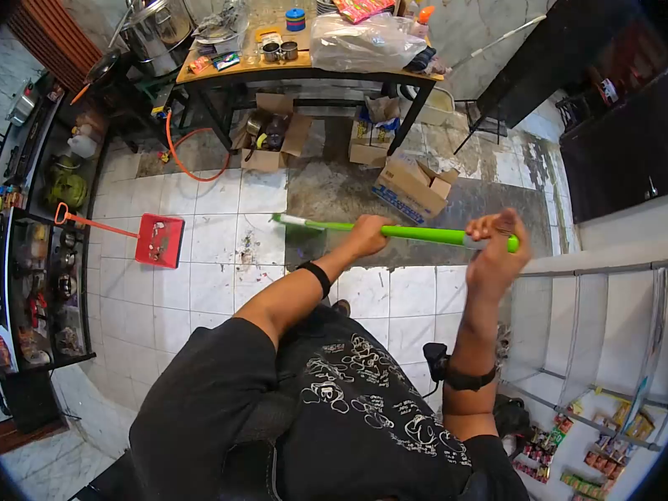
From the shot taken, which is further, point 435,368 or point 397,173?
point 397,173

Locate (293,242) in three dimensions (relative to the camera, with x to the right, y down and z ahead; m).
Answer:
(-0.231, -0.048, 1.452)

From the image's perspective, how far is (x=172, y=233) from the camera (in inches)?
54.39

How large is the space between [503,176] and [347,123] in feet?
4.130

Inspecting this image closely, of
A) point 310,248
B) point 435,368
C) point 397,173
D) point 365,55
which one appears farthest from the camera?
point 310,248

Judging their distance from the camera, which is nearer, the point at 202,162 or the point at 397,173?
the point at 397,173

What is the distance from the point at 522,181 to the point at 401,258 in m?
1.301

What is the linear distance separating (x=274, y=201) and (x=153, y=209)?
861 mm

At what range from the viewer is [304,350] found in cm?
41.6

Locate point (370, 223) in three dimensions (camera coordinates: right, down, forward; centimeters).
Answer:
(7.6, -5.6, 53.6)

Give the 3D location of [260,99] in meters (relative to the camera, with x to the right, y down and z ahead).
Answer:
(-0.404, -0.838, 1.209)

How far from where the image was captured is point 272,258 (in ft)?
4.645

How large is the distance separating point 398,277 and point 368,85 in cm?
149.0

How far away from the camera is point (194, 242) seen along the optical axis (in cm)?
138.4

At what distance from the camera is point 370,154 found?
1.375 m

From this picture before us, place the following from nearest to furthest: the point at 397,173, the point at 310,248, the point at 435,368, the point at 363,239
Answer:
the point at 435,368, the point at 363,239, the point at 397,173, the point at 310,248

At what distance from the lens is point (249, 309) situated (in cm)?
35.8

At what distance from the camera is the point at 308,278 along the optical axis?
0.437m

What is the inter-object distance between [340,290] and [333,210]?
458 mm

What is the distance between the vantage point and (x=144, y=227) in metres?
1.310

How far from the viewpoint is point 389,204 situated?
4.863ft

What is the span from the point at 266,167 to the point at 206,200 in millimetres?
429
